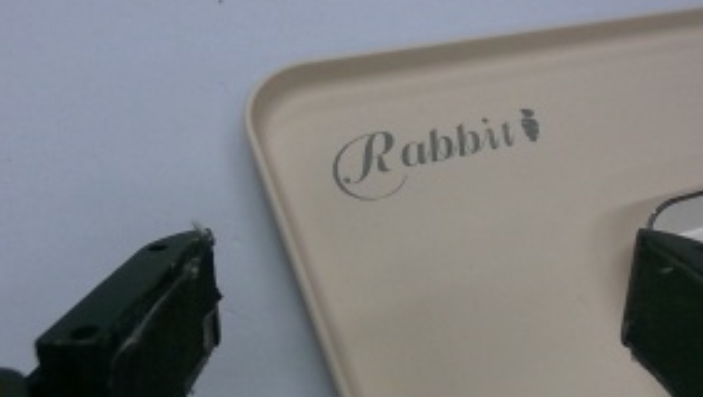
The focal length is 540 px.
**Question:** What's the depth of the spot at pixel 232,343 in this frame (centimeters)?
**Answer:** 17.5 cm

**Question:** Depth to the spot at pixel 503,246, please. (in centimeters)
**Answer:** 20.6 cm

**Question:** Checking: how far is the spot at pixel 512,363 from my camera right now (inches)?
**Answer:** 7.0 in

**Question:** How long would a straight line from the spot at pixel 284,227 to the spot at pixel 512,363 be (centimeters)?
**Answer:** 9.1 cm

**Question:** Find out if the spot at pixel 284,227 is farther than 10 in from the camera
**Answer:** no

